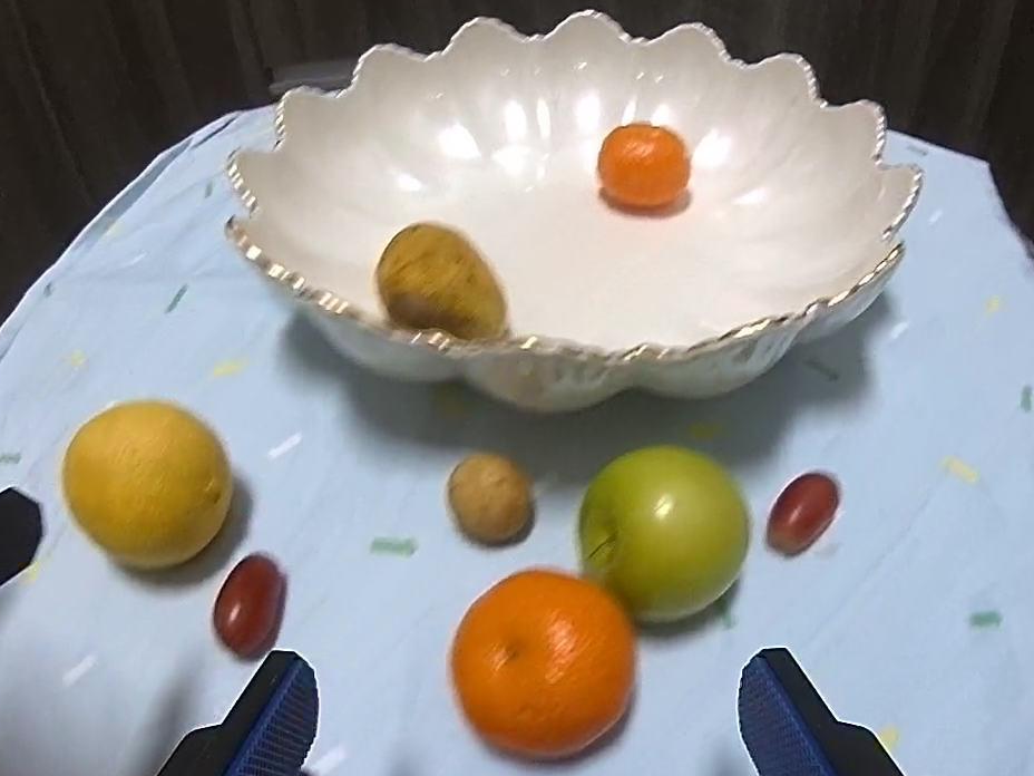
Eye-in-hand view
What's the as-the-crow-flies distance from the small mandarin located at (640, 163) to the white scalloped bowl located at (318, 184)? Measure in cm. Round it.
15
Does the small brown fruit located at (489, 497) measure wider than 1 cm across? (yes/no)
yes
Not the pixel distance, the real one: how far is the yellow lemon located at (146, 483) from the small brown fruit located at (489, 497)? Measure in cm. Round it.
10
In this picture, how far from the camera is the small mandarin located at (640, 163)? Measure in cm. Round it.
29
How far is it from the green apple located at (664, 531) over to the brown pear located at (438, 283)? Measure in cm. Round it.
11
